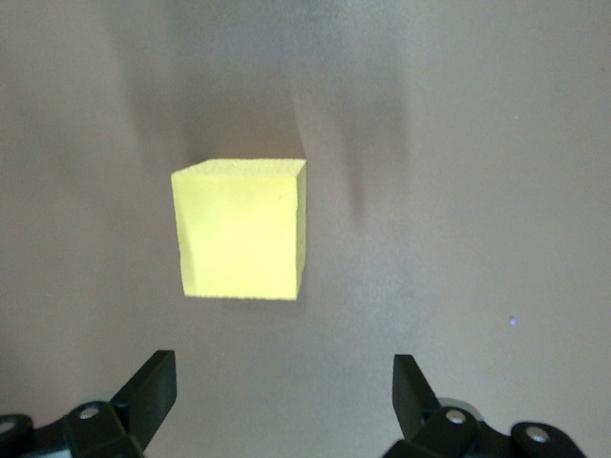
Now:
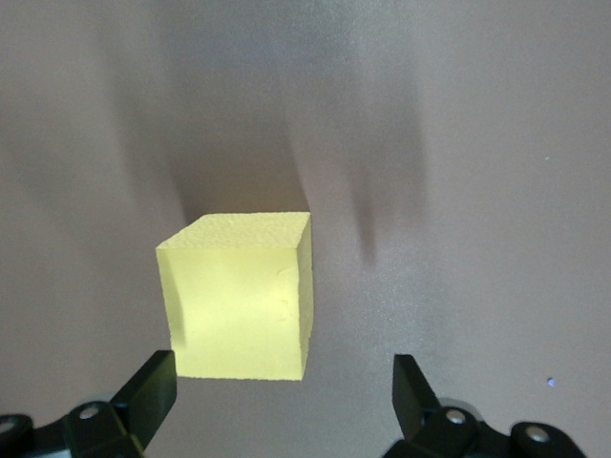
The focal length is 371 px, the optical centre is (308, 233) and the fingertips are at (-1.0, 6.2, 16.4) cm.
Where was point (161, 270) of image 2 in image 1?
[175, 196]
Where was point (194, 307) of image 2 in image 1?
[203, 231]
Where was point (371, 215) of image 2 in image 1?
[360, 163]
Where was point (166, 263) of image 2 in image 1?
[179, 190]
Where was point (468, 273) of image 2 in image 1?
[444, 219]
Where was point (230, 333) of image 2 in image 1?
[234, 254]
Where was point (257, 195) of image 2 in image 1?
[258, 143]
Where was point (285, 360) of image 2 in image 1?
[283, 280]
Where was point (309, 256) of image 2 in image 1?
[305, 197]
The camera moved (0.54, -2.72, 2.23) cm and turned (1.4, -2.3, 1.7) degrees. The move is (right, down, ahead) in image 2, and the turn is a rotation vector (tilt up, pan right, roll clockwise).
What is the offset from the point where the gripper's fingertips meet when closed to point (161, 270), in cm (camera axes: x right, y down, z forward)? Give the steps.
Same point in image 1: (175, 196)
Lens distortion: small
With the camera's turn undone = (175, 196) rotated by (-1.4, 2.3, -1.7) degrees = (191, 209)
Shift in y = 209 - 270 = -61 px
Pixels from centre = 209 - 233 = -24 px
Depth = (focal length * move down - pixels from centre * move ahead) / shift = (371 * (-2.72) - (-24) * 2.23) / (-61) = (-1009.12 - (-53.52)) / (-61) = -955.6 / (-61) = 15.7 cm
Right of the camera = (x - centre x) * depth / focal length = (161 - 308) * 15.7 / 371 = -6.2 cm
Down from the camera = (y - centre y) * depth / focal length = (270 - 233) * 15.7 / 371 = 1.6 cm
From the fingertips = (right, down, depth) - fingertips = (-6.2, 1.6, 15.7) - (-1.0, 6.2, 16.4) = (-5.2, -4.6, -0.7) cm
Is that point where the fingertips would close? no
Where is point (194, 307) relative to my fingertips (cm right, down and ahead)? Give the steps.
Same point in image 1: (203, 231)
Lens distortion: small
With the camera's turn undone = (203, 231) rotated by (-1.4, 2.3, -1.7) degrees = (219, 243)
Shift in y = 243 - 307 = -64 px
Pixels from centre = 243 - 233 = 10 px
Depth = (focal length * move down - pixels from centre * move ahead) / shift = (371 * (-2.72) - 10 * 2.23) / (-64) = (-1009.12 - 22.3) / (-64) = -1031.42 / (-64) = 16.1 cm
Right of the camera = (x - centre x) * depth / focal length = (194 - 308) * 16.1 / 371 = -4.9 cm
Down from the camera = (y - centre y) * depth / focal length = (307 - 233) * 16.1 / 371 = 3.2 cm
From the fingertips = (right, down, depth) - fingertips = (-4.9, 3.2, 16.1) - (-1.0, 6.2, 16.4) = (-3.9, -3.0, -0.3) cm
Is that point where the fingertips would close? no
